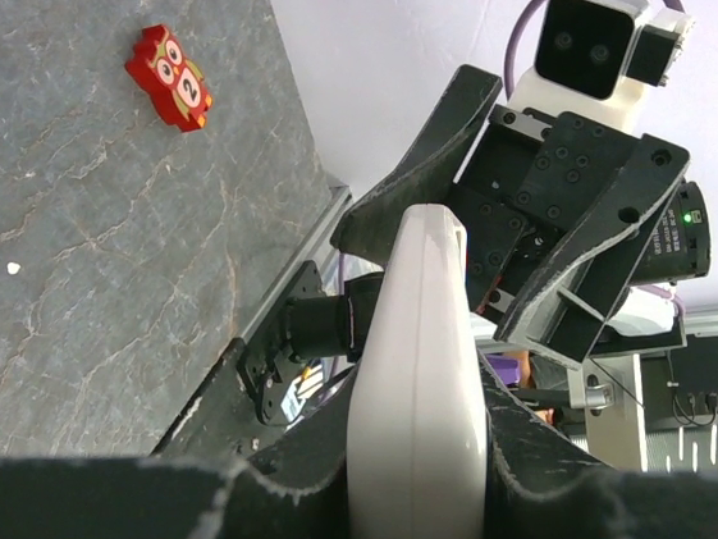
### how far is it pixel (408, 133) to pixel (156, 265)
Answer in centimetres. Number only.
44.6

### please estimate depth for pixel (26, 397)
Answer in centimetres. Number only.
31.1

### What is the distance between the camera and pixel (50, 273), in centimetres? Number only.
33.7

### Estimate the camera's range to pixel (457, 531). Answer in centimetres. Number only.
6.9

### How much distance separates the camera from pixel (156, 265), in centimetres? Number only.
42.2

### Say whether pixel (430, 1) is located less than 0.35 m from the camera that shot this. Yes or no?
No.

